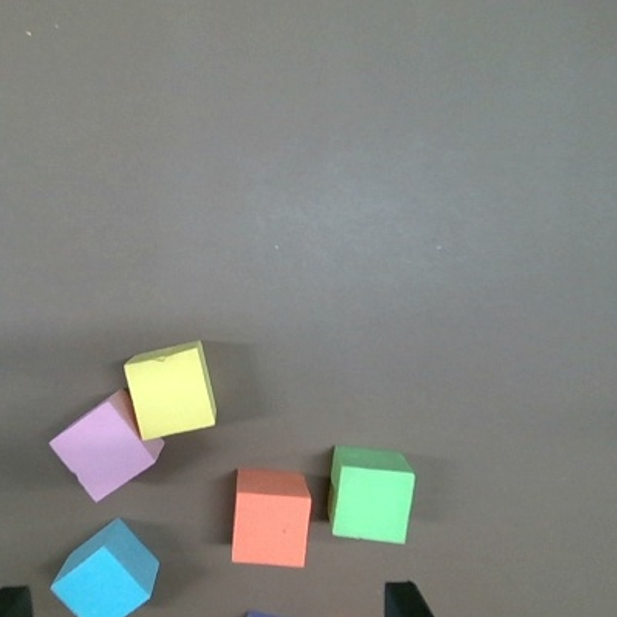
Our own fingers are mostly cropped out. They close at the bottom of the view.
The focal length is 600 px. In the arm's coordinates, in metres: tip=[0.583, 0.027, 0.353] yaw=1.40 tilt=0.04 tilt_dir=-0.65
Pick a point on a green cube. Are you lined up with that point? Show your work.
Green cube: pixel (371, 495)
Going straight down, the gripper lands at: (240, 379)
Gap right in the image ≈ 0.105 m
Gap up in the image ≈ -0.087 m
Image right, in the arm's axes = (cos(yaw), sin(yaw)) = (cos(1.40), sin(1.40)) = (0.170, 0.985)
Image up, in the arm's axes = (-sin(yaw), cos(yaw)) = (-0.985, 0.170)
Move = gap right × image right + gap up × image up = 0.105 × (0.170, 0.985) + (-0.087) × (-0.985, 0.170) = (0.104, 0.089) m
Goal = tip + move = (0.583, 0.027) + (0.104, 0.089) = (0.687, 0.116) m
Distance to move = √(0.104² + 0.089²) = 0.137 m
Lined up (within 0.02 m)? 0.137 ≥ 0.02, so no
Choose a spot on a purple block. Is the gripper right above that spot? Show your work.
Purple block: pixel (102, 449)
Going straight down, the gripper lands at: (240, 379)
Gap right in the image ≈ -0.108 m
Gap up in the image ≈ -0.045 m
Image right, in the arm's axes = (cos(yaw), sin(yaw)) = (cos(1.40), sin(1.40)) = (0.170, 0.985)
Image up, in the arm's axes = (-sin(yaw), cos(yaw)) = (-0.985, 0.170)
Move = gap right × image right + gap up × image up = -0.108 × (0.170, 0.985) + (-0.045) × (-0.985, 0.170) = (0.026, -0.114) m
Goal = tip + move = (0.583, 0.027) + (0.026, -0.114) = (0.609, -0.087) m
Distance to move = √(0.026² + (-0.114)²) = 0.117 m
Lined up (within 0.02 m)? 0.117 ≥ 0.02, so no
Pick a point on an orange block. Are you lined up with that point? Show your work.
Orange block: pixel (271, 498)
Going straight down, the gripper lands at: (240, 379)
Gap right in the image ≈ 0.024 m
Gap up in the image ≈ -0.088 m
Image right, in the arm's axes = (cos(yaw), sin(yaw)) = (cos(1.40), sin(1.40)) = (0.170, 0.985)
Image up, in the arm's axes = (-sin(yaw), cos(yaw)) = (-0.985, 0.170)
Move = gap right × image right + gap up × image up = 0.024 × (0.170, 0.985) + (-0.088) × (-0.985, 0.170) = (0.091, 0.009) m
Goal = tip + move = (0.583, 0.027) + (0.091, 0.009) = (0.674, 0.036) m
Distance to move = √(0.091² + 0.009²) = 0.091 m
Lined up (within 0.02 m)? 0.091 ≥ 0.02, so no
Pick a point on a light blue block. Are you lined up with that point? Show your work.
Light blue block: pixel (107, 579)
Going straight down, the gripper lands at: (240, 379)
Gap right in the image ≈ -0.110 m
Gap up in the image ≈ -0.153 m
Image right, in the arm's axes = (cos(yaw), sin(yaw)) = (cos(1.40), sin(1.40)) = (0.170, 0.985)
Image up, in the arm's axes = (-sin(yaw), cos(yaw)) = (-0.985, 0.170)
Move = gap right × image right + gap up × image up = -0.110 × (0.170, 0.985) + (-0.153) × (-0.985, 0.170) = (0.132, -0.134) m
Goal = tip + move = (0.583, 0.027) + (0.132, -0.134) = (0.715, -0.107) m
Distance to move = √(0.132² + (-0.134)²) = 0.188 m
Lined up (within 0.02 m)? 0.188 ≥ 0.02, so no
